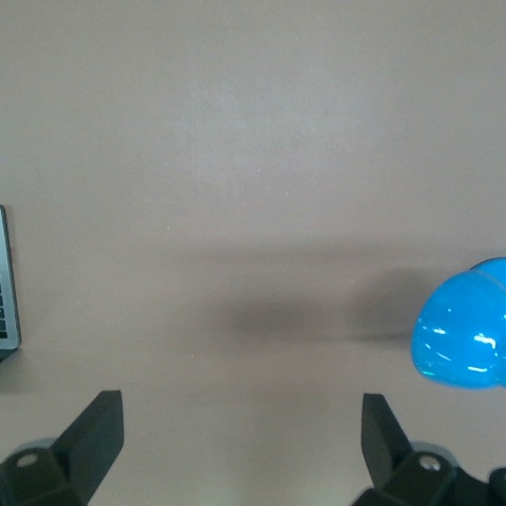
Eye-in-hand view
<question>From the wrist camera, does the lamp @ [478, 337] show up left or right of the gripper?</question>
<answer>I'm going with right.</answer>
<question>How much approach distance remains between the fingertips and the lamp @ [478, 337]? A rough figure will do.</question>
<answer>Looks like 18 centimetres.</answer>
